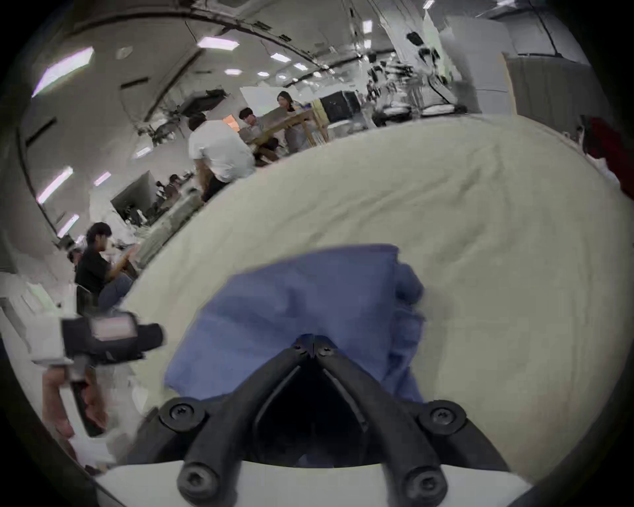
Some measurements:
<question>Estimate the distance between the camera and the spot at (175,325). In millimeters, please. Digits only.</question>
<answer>254</answer>
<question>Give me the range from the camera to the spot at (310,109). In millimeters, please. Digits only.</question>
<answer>1494</answer>
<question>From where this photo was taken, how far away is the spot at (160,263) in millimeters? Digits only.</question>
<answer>617</answer>
